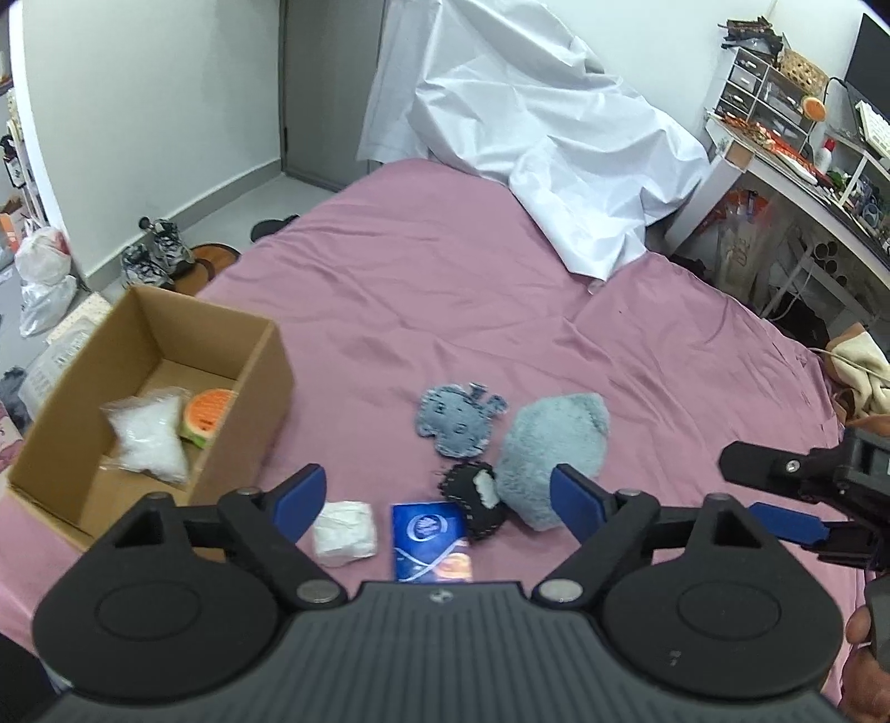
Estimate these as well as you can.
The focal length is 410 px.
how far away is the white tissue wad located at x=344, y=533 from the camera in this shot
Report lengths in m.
0.255 metres
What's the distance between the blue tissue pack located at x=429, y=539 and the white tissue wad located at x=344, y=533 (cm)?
5.7 centimetres
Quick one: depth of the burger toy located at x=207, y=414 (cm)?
27.8 centimetres
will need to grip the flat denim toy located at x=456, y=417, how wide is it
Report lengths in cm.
6.4 centimetres
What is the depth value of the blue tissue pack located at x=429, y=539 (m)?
0.260 metres
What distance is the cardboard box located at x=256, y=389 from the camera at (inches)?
10.1 inches
